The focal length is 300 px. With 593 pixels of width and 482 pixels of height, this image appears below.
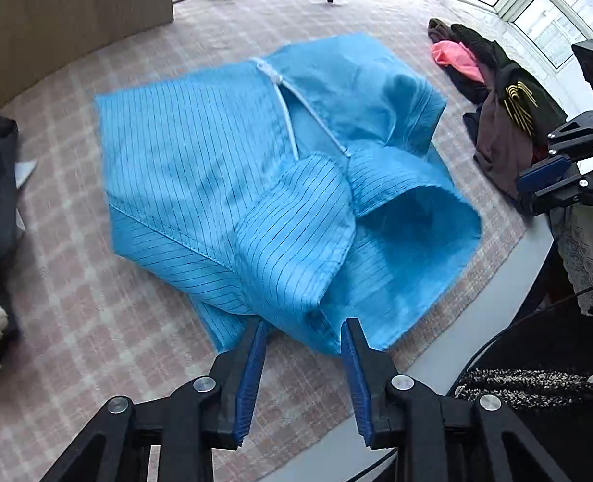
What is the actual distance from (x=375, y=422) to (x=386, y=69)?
291 mm

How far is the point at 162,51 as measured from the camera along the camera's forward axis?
0.289 m

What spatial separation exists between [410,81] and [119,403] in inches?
12.02

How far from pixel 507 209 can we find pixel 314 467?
409 millimetres

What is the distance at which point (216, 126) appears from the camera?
0.207m

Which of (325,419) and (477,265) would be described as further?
(477,265)

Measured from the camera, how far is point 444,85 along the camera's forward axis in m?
0.404

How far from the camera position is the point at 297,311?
16.0cm

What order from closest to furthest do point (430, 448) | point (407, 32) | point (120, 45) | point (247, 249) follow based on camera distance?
point (430, 448) → point (247, 249) → point (120, 45) → point (407, 32)

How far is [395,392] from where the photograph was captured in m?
0.070

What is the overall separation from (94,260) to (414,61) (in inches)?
20.58

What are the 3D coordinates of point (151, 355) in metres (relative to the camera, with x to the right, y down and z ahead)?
(-0.115, 0.089, 0.201)

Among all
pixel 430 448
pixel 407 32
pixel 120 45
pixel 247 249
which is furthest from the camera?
pixel 407 32

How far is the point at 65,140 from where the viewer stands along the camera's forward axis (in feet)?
0.753

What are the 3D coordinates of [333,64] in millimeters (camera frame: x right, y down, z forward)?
(36, -178, 259)

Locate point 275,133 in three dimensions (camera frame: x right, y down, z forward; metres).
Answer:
(-0.017, -0.084, 0.221)

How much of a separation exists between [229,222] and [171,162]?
0.062 m

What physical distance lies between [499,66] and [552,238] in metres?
0.320

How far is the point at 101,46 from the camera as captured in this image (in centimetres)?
27.9

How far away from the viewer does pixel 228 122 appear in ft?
0.690

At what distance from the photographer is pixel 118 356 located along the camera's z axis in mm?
193

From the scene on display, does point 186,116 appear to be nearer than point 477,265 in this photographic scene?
Yes

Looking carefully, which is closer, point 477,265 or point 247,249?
point 247,249
